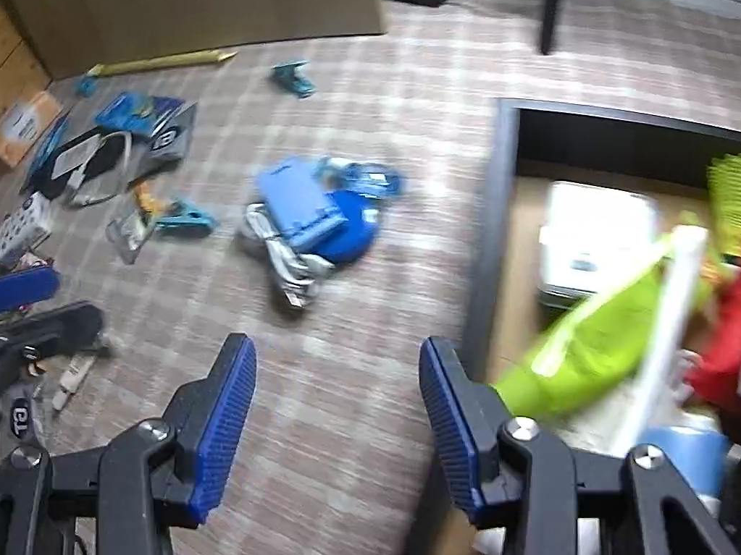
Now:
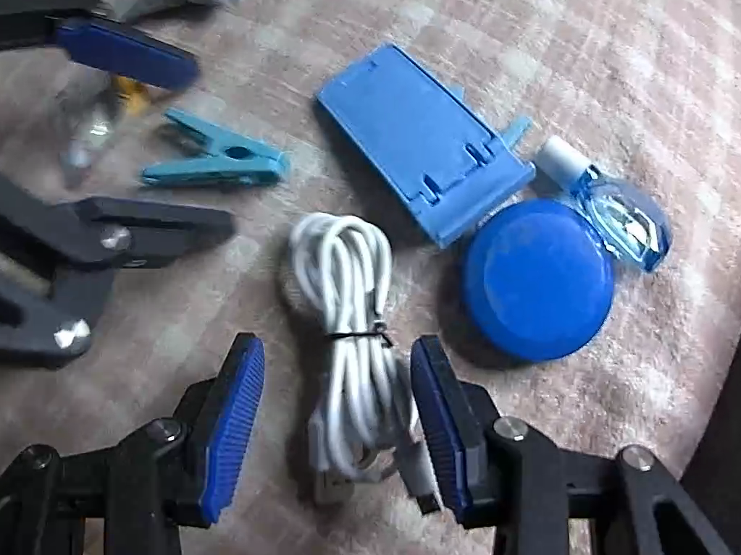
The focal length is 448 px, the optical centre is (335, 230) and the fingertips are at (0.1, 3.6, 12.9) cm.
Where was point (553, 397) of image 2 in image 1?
[366, 266]
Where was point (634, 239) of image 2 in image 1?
[377, 183]
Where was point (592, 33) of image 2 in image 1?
[363, 99]
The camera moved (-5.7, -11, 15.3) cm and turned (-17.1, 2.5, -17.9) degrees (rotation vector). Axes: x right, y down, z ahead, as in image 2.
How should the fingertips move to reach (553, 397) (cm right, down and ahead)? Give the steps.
In image 1: (366, 266)
Lens distortion: too large to triangulate
Depth ~ 12.3 cm
Right of the camera ~ 6.9 cm
Down from the camera ~ 5.3 cm
From the fingertips = (right, down, depth) - fingertips = (6.9, 5.3, 12.3) - (0.1, 3.6, 12.9) = (6.8, 1.7, -0.6) cm
Would the fingertips close on that exact spot? no
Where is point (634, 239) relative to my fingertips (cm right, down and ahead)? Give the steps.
In image 1: (377, 183)
Lens distortion: too large to triangulate
Depth ~ 12.0 cm
Right of the camera ~ 9.5 cm
Down from the camera ~ 0.3 cm
From the fingertips = (right, down, depth) - fingertips = (9.5, 0.3, 12.0) - (0.1, 3.6, 12.9) = (9.4, -3.3, -0.9) cm
Would the fingertips close on that exact spot? no
